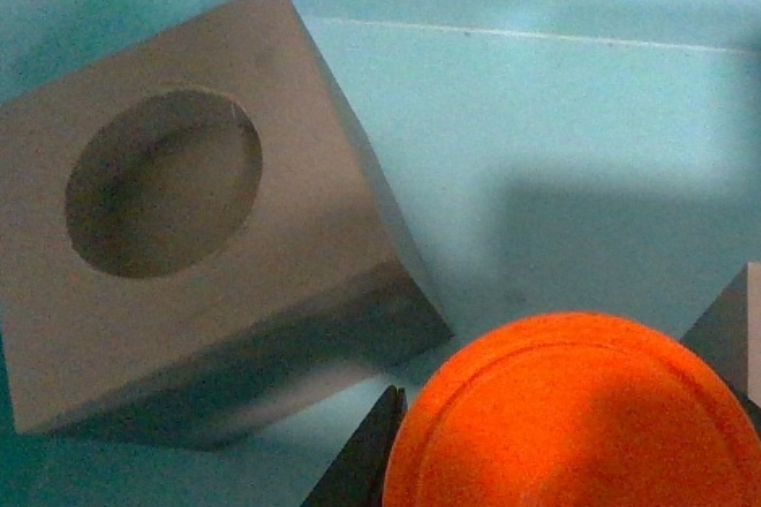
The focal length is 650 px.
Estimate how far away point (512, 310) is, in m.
0.224
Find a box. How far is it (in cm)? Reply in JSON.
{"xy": [170, 245], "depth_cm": 15.1}
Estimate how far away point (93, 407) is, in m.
0.127
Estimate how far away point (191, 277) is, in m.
0.133
